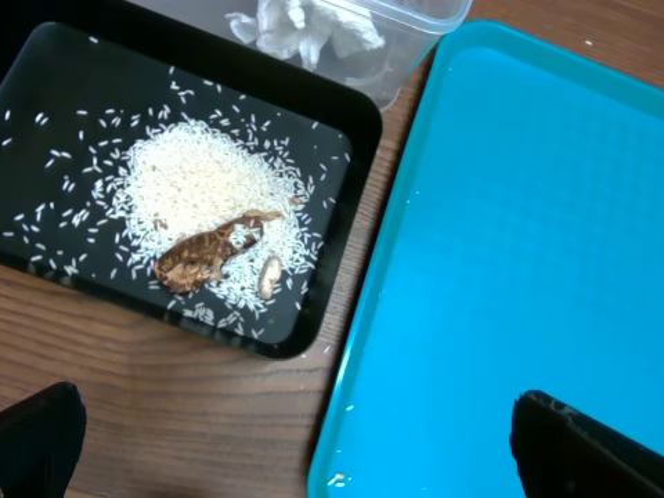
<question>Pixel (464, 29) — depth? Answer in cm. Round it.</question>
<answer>around 37 cm</answer>
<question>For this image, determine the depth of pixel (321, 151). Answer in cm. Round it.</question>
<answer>around 33 cm</answer>
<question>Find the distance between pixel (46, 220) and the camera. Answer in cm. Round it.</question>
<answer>around 28 cm</answer>
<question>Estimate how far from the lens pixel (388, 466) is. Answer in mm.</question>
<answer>around 294 mm</answer>
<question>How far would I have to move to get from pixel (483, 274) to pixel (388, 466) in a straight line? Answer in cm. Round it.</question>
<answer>around 15 cm</answer>
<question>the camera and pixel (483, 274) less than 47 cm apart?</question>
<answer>yes</answer>
